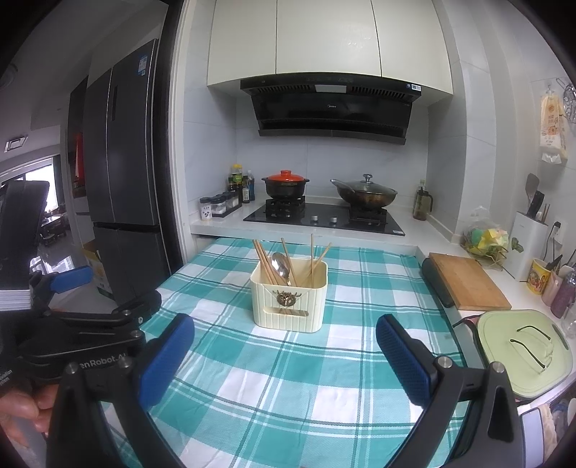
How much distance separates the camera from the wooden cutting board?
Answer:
around 48 cm
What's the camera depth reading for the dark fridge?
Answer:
around 95 cm
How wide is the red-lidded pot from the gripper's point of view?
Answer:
around 21 cm
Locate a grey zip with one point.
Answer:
not found
